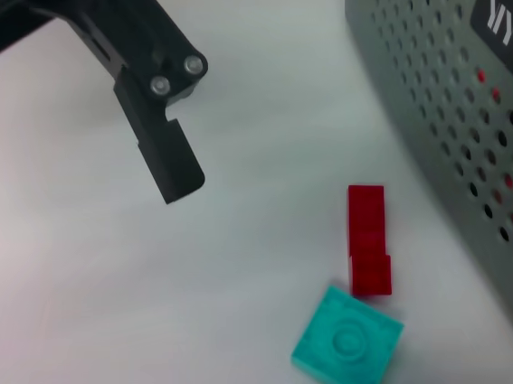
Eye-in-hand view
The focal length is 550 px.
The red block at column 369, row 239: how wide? approximately 1.5 centimetres
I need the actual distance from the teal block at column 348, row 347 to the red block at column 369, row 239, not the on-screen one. approximately 4.5 centimetres
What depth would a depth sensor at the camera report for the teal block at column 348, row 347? approximately 20.3 centimetres
